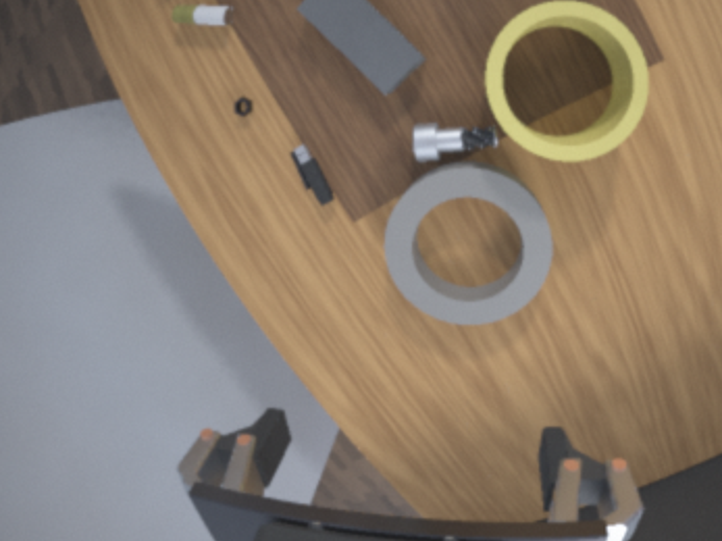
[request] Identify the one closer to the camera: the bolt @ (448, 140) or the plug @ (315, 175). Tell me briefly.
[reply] Weighing the bolt @ (448, 140) against the plug @ (315, 175) for camera distance, the nearer is the bolt.
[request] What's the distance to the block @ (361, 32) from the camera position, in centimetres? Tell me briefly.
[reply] The block @ (361, 32) is at a depth of 26.4 centimeters.
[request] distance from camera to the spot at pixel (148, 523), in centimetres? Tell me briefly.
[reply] The spot at pixel (148, 523) appears at a camera distance of 48.2 centimeters.
